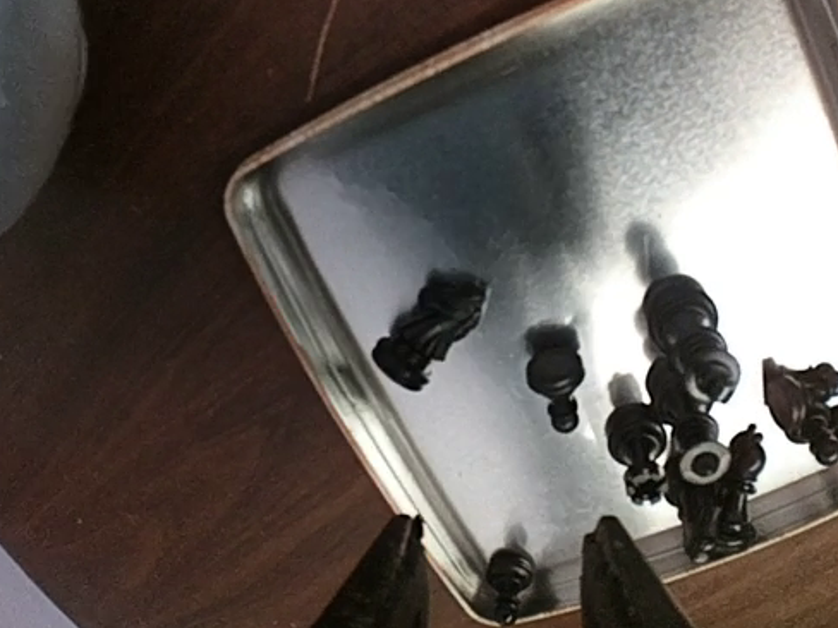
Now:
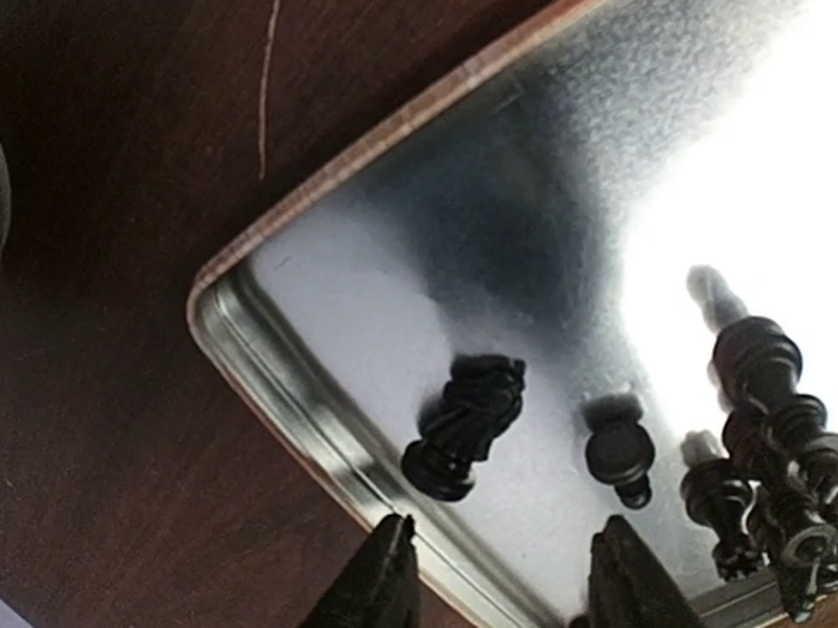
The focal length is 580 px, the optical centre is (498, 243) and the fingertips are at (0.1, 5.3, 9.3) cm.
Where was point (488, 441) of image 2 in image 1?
[447, 344]
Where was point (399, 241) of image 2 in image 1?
[405, 166]
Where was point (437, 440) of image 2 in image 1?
[406, 334]
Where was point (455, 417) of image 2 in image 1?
[425, 318]
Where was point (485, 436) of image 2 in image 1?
[446, 338]
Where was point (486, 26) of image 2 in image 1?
[501, 12]
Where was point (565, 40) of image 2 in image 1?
[560, 31]
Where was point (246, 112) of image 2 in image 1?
[307, 47]
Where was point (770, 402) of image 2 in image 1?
[680, 332]
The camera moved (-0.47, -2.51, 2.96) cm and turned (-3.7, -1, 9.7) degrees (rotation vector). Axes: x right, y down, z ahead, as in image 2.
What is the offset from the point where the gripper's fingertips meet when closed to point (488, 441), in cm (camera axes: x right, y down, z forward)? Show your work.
In image 1: (447, 344)
Lens distortion: small
With the camera's turn undone = (447, 344) rotated by (3.7, 1, -9.7) degrees = (472, 312)
Disparity in y = 312 − 441 = -129 px
Pixels from centre = 312 − 243 = 69 px
Depth = (focal length × move down − pixels from centre × move ahead) / disparity = (580 × (-2.51) − 69 × 2.96) / (-129) = (-1455.8 − 204.24) / (-129) = -1660.04 / (-129) = 12.9 cm
Right of the camera ≈ -0.2 cm
Down from the camera ≈ 4.6 cm
Offset = (right, down, depth) − fingertips = (-0.2, 4.6, 12.9) − (0.1, 5.3, 9.3) = (-0.3, -0.7, 3.6) cm
Is that point where the fingertips would close? no
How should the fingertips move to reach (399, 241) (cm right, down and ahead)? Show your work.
In image 1: (405, 166)
Lens distortion: small
With the camera's turn undone = (405, 166) rotated by (3.7, 1, -9.7) degrees = (400, 144)
Disparity in y = 144 − 241 = -97 px
Pixels from centre = 144 − 243 = -99 px
Depth = (focal length × move down − pixels from centre × move ahead) / disparity = (580 × (-2.51) − (-99) × 2.96) / (-97) = (-1455.8 − (-293.04)) / (-97) = -1162.76 / (-97) = 12.0 cm
Right of the camera = (x − centre x) × depth / focal length = (399 − 498) × 12.0 / 580 = -2.0 cm
Down from the camera = (y − centre y) × depth / focal length = (241 − 243) × 12.0 / 580 = 0.0 cm
Offset = (right, down, depth) − fingertips = (-2.0, 0.0, 12.0) − (0.1, 5.3, 9.3) = (-2.1, -5.3, 2.7) cm
Is that point where the fingertips would close? no
